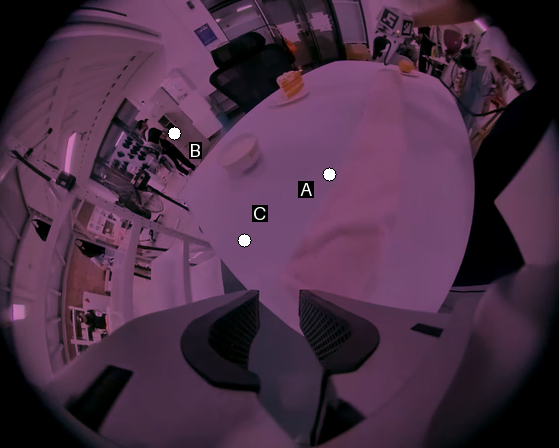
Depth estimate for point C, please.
8.3 inches.

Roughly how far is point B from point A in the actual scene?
146.4 inches.

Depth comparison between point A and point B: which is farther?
Point B.

